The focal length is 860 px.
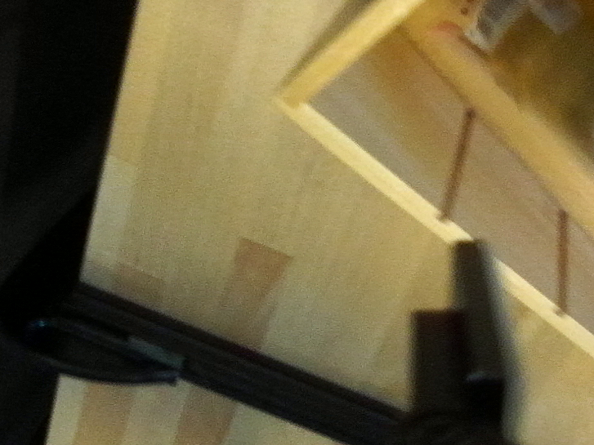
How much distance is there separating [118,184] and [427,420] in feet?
1.11

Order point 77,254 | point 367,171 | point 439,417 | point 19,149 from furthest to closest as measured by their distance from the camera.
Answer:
point 19,149 > point 77,254 > point 367,171 > point 439,417

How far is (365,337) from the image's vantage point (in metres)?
0.44

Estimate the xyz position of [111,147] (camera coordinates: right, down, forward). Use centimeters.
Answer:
(-8.7, -3.6, 41.8)

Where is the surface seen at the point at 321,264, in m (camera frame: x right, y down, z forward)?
(0.013, 0.020, 0.421)

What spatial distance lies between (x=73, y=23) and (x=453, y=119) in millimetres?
420

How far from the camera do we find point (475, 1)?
0.32 meters

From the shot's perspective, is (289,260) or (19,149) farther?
(19,149)

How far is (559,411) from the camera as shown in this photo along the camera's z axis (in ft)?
1.41

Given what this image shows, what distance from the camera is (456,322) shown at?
0.12 metres

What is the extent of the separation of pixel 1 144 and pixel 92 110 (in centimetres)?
13.9

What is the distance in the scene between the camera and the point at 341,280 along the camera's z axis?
0.42m

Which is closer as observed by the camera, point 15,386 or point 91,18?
point 91,18

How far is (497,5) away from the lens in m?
0.30

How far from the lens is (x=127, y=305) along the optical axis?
46.3cm

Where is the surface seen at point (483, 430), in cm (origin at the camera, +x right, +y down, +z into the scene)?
(2.3, 2.6, 10.4)

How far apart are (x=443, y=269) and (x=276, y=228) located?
0.08 metres

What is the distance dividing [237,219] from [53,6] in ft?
0.96

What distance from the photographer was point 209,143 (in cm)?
40.1

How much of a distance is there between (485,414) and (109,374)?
1.149ft

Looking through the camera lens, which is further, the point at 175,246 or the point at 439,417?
the point at 175,246

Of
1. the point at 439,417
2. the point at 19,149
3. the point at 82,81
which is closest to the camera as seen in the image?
the point at 439,417

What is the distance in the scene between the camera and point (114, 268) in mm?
456
